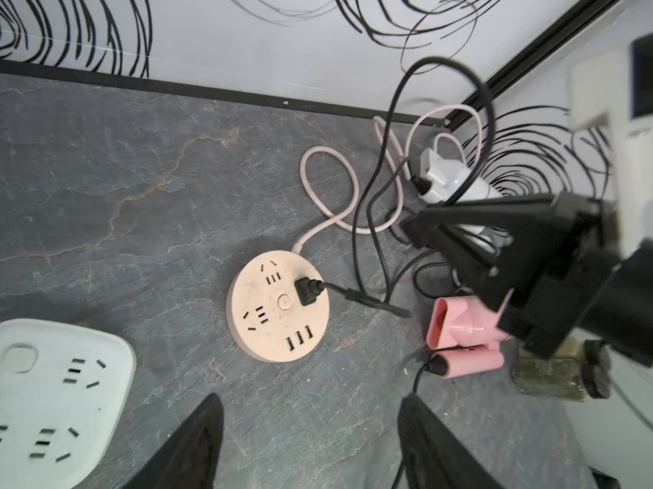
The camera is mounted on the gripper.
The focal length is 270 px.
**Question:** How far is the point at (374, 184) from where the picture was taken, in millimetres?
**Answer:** Looks like 453 mm.

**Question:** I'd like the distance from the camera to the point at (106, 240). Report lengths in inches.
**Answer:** Maybe 9.7 in.

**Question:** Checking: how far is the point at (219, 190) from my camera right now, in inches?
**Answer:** That's 12.5 in.

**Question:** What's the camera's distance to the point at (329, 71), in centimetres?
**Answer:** Approximately 43.1 cm.

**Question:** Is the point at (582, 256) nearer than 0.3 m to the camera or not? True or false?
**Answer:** True

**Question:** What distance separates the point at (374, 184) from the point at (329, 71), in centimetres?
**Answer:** About 17.9 cm, straight-line.

